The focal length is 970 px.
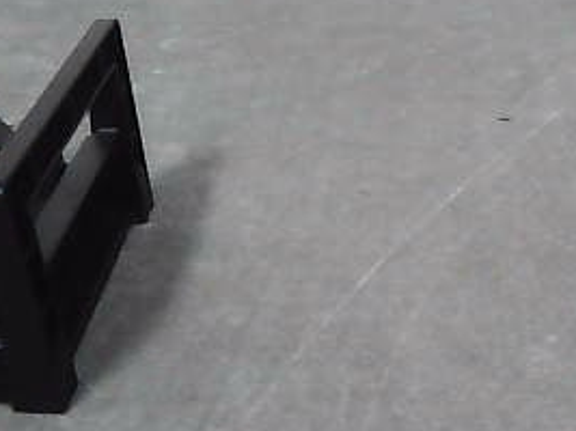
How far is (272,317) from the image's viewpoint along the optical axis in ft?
1.08

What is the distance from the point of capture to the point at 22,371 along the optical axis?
0.962ft

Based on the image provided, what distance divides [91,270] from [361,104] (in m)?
0.17

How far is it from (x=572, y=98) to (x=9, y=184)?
0.28m

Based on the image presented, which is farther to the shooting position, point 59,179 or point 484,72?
point 484,72

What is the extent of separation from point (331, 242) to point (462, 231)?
5.1 centimetres

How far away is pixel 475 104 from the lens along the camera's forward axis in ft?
1.49

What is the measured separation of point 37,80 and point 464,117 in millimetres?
211

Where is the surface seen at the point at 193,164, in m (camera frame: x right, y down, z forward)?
(-0.040, -0.021, 0.423)

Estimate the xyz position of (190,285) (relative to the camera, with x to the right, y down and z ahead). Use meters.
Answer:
(-0.034, 0.025, 0.350)

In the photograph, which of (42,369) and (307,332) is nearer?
(42,369)

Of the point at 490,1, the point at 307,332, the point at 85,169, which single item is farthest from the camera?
the point at 490,1

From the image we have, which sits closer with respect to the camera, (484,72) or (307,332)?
(307,332)

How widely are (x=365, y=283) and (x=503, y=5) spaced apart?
28.0cm

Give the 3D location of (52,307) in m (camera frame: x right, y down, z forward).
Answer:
(-0.068, 0.027, 0.294)

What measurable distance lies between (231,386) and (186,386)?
14 mm

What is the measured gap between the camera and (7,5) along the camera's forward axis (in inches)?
23.30

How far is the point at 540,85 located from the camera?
47.0 cm

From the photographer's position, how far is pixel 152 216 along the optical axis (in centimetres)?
39.2

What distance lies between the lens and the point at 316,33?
0.54 meters

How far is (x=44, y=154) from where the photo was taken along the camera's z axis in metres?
0.29

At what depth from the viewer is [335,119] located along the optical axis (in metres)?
0.45

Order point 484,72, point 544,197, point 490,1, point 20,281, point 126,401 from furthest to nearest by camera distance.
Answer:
point 490,1, point 484,72, point 544,197, point 126,401, point 20,281
